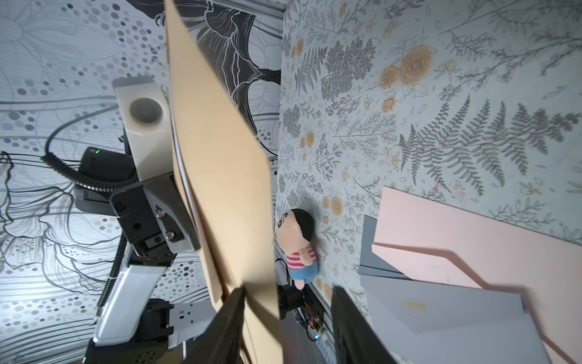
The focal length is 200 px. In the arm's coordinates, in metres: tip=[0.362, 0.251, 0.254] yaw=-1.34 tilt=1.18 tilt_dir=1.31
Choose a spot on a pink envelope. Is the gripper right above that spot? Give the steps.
Pink envelope: at (510, 258)
Going straight down, the gripper lands at: (289, 298)
Error right in the image ≈ -0.003 m
Error up in the image ≈ -0.019 m (measured in the arm's xy plane; from this camera angle, the point appears above the landing spot)
Image right, in the arm's axes = (cos(yaw), sin(yaw)) = (cos(-1.34), sin(-1.34)) = (0.229, -0.973)
Image up, in the arm's axes = (-sin(yaw), cos(yaw)) = (0.973, 0.229)
Move = error right * image right + error up * image up = -0.003 * (0.229, -0.973) + (-0.019) * (0.973, 0.229) = (-0.019, -0.001) m
Target = tip + move = (0.362, 0.251) + (-0.019, -0.001) = (0.343, 0.250) m
Distance to move = sqrt((-0.019)^2 + (-0.001)^2) = 0.019 m
Lined up (within 0.02 m)? 0.019 < 0.02, so yes
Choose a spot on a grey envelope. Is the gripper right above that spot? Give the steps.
Grey envelope: at (445, 324)
Going straight down, the gripper lands at: (289, 298)
Error right in the image ≈ -0.053 m (measured in the arm's xy plane; from this camera angle, the point appears right of the landing spot)
Error up in the image ≈ -0.106 m
Image right, in the arm's axes = (cos(yaw), sin(yaw)) = (cos(-1.34), sin(-1.34)) = (0.229, -0.973)
Image up, in the arm's axes = (-sin(yaw), cos(yaw)) = (0.973, 0.229)
Move = error right * image right + error up * image up = -0.053 * (0.229, -0.973) + (-0.106) * (0.973, 0.229) = (-0.115, 0.027) m
Target = tip + move = (0.362, 0.251) + (-0.115, 0.027) = (0.247, 0.278) m
Distance to move = sqrt((-0.115)^2 + 0.027^2) = 0.118 m
Lined up (within 0.02 m)? 0.118 >= 0.02, so no
